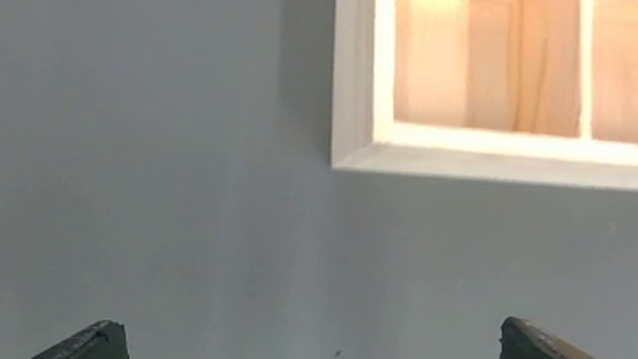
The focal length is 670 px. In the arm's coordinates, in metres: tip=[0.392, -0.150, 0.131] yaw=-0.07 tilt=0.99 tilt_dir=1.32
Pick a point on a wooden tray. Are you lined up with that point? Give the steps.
Wooden tray: pixel (548, 2)
Going straight down, the gripper lands at: (239, 328)
Error right in the picture ≈ 0.114 m
Error up in the picture ≈ 0.125 m
Picture right, in the arm's axes = (cos(yaw), sin(yaw)) = (cos(-0.07), sin(-0.07)) = (0.998, -0.070)
Picture up, in the arm's axes = (-sin(yaw), cos(yaw)) = (0.070, 0.998)
Move = error right * picture right + error up * picture up = 0.114 * (0.998, -0.070) + 0.125 * (0.070, 0.998) = (0.123, 0.117) m
Target = tip + move = (0.392, -0.150) + (0.123, 0.117) = (0.515, -0.033) m
Length of the move = sqrt(0.123^2 + 0.117^2) = 0.170 m
Lined up (within 0.02 m)? 0.170 >= 0.02, so no
